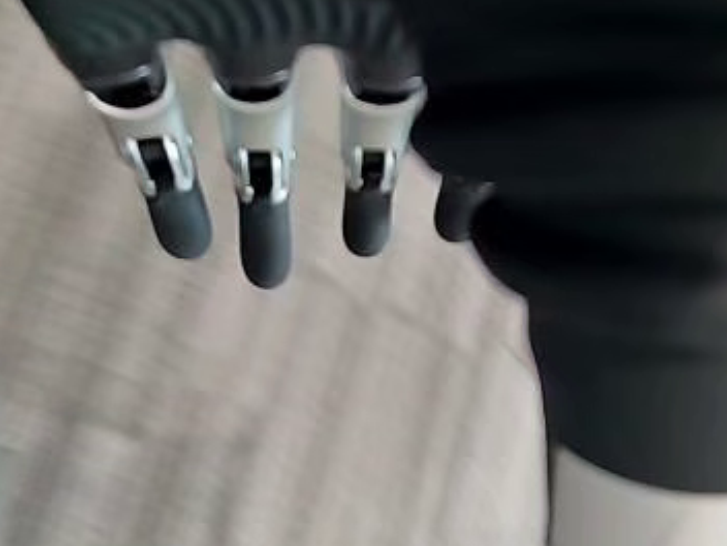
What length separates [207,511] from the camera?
0.577 m

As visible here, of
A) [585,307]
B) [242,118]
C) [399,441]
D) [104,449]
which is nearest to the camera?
[585,307]

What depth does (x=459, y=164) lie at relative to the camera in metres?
0.072

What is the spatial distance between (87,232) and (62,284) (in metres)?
0.053

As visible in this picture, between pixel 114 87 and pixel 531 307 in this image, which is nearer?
pixel 531 307

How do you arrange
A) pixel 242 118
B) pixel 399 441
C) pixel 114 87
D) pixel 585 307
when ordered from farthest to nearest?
1. pixel 399 441
2. pixel 242 118
3. pixel 114 87
4. pixel 585 307

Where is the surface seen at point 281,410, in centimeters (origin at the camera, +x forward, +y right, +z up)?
(64.4, -8.6, -14.5)

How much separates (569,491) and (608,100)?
0.147 ft

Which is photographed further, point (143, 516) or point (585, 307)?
point (143, 516)

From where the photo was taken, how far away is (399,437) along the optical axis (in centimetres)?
72.3

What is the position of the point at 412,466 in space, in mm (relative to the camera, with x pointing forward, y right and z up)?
(726, 60, -231)

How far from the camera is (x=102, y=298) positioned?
56.1cm

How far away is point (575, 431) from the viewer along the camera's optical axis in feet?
0.235

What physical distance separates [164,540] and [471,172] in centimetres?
57.9

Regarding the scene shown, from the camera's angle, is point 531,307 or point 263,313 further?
point 263,313

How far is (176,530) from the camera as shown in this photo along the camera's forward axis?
556 millimetres

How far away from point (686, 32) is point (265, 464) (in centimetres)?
62.1

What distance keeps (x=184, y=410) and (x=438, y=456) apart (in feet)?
1.077

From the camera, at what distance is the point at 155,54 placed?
0.111 m

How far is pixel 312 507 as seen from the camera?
0.643 metres

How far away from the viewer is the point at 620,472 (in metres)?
0.069

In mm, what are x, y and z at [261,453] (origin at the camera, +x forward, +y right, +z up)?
(621, -105, -186)
